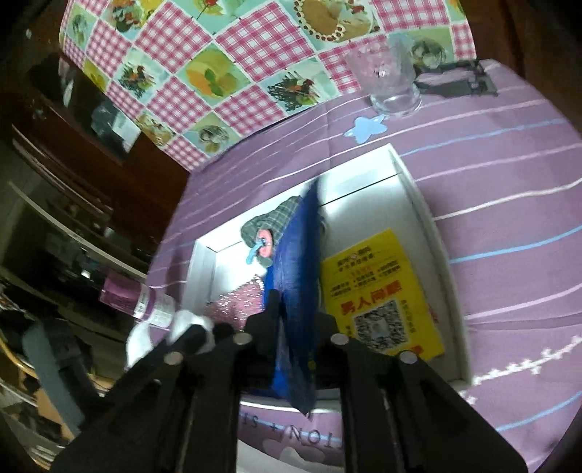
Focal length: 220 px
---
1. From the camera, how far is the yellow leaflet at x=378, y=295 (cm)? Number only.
13.9
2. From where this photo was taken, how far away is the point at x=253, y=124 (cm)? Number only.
44.4
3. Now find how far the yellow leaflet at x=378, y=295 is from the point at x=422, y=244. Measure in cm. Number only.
5.8
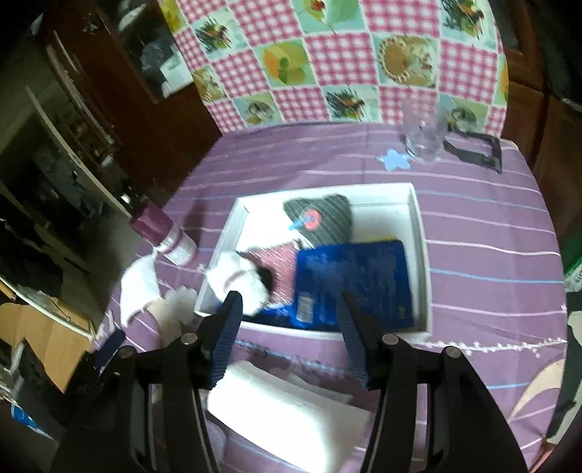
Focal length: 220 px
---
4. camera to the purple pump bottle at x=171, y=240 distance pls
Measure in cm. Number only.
33.0
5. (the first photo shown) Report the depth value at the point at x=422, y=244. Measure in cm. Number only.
15.4
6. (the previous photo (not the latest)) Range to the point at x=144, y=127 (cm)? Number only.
44.2
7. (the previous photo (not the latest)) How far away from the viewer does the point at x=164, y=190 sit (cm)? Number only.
74.3
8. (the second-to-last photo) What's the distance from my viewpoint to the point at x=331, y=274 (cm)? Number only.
16.7
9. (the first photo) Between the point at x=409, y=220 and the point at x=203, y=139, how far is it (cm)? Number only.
50.4
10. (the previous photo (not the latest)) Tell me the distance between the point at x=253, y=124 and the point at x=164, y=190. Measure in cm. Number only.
49.9
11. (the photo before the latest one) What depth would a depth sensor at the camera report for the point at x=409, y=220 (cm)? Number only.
17.1
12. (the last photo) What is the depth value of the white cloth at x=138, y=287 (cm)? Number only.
36.4
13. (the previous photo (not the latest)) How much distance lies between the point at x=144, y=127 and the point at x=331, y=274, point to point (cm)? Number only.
58.6
